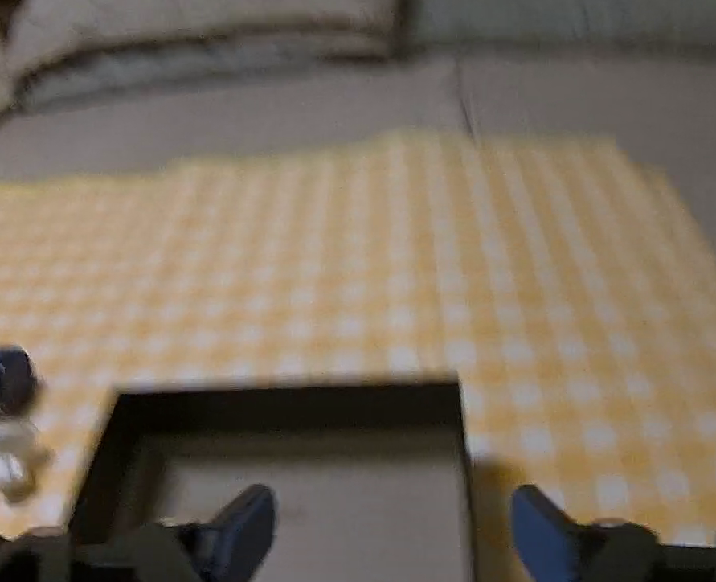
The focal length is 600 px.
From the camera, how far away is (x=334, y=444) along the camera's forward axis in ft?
1.138

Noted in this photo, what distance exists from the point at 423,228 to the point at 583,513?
30.9 centimetres

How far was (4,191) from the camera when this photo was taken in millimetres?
700

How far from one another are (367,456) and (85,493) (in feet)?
0.541

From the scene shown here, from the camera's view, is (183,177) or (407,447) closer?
(407,447)

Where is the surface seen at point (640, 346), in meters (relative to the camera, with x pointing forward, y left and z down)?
(0.402, -0.207, 0.039)

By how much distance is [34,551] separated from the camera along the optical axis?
0.075m

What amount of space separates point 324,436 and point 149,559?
0.275m

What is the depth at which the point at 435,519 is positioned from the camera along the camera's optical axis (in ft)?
1.023

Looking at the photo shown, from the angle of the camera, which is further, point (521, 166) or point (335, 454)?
point (521, 166)

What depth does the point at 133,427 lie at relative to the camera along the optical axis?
335 millimetres

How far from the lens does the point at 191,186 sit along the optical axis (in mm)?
665

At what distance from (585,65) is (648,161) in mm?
341

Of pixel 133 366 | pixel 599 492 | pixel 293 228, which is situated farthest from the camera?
pixel 293 228

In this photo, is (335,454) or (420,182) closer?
(335,454)

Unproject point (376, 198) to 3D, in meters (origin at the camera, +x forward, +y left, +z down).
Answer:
(0.596, -0.018, -0.093)

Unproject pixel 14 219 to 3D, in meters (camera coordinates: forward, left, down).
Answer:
(0.647, 0.425, -0.095)

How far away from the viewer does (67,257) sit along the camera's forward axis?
0.581 m

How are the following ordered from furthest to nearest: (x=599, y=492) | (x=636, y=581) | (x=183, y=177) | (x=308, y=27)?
(x=308, y=27), (x=183, y=177), (x=599, y=492), (x=636, y=581)

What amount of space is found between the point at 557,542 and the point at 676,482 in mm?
281

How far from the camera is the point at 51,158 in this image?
792 mm

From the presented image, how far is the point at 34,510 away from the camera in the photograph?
34.1cm

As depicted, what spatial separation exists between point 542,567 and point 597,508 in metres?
0.249
